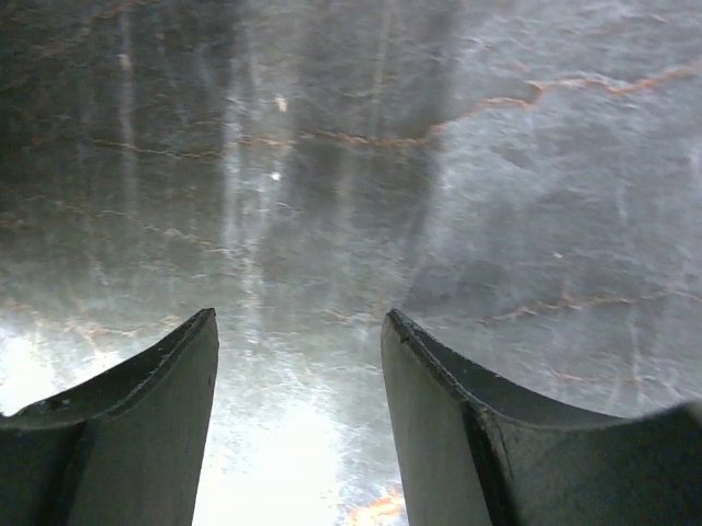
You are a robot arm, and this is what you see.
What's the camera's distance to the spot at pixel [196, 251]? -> 185 mm
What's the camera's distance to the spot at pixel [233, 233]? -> 176 mm
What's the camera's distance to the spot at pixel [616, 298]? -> 134 mm
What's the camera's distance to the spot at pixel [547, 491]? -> 56 mm
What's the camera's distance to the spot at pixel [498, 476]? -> 63 mm
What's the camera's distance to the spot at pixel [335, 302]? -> 166 mm
